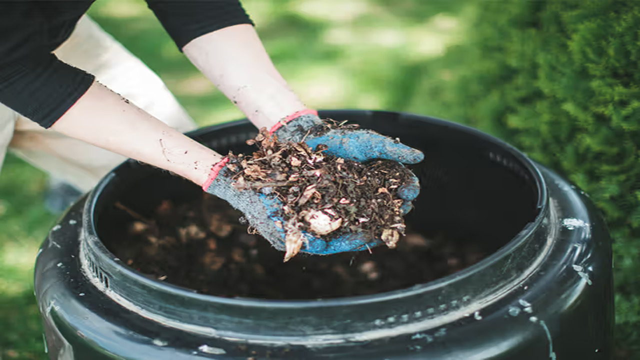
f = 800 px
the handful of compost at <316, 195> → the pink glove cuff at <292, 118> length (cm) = 16.4
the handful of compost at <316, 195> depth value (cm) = 86.9
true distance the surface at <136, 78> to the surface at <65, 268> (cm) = 42.3
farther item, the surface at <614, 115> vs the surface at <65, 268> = surface at <614, 115>
